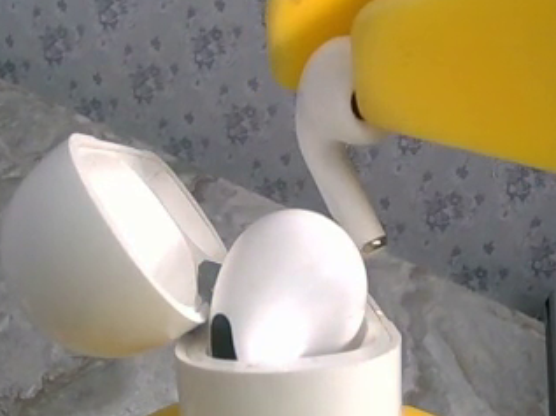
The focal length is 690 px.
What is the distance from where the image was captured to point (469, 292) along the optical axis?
65.2 cm

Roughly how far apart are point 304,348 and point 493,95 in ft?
0.11

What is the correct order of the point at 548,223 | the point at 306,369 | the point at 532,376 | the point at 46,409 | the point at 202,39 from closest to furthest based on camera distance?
the point at 306,369, the point at 46,409, the point at 532,376, the point at 548,223, the point at 202,39

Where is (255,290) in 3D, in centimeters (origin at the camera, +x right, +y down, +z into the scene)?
(-0.2, 0.7, 6.2)

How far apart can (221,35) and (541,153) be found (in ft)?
2.17

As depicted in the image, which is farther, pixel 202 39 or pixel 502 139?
pixel 202 39

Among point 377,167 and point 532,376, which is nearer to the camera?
point 532,376

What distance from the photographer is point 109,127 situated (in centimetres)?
73.9

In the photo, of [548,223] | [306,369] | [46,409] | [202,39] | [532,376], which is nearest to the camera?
[306,369]

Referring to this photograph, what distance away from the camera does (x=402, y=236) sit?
0.72m

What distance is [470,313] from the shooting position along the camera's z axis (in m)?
0.63

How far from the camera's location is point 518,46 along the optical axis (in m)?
0.07

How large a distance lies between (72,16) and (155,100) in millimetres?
128

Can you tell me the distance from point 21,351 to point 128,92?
0.40m

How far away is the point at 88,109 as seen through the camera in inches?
31.06

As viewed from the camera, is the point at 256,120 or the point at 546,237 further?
the point at 256,120

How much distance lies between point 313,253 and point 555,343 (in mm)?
619

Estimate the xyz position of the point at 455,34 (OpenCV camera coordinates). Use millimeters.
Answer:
(19, -19, 73)

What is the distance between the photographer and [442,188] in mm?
689

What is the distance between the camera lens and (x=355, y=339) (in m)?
0.06

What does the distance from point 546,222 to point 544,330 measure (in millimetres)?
105

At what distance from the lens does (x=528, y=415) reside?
0.53 m

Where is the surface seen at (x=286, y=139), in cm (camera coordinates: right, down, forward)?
(0.9, -7.3, 73.3)
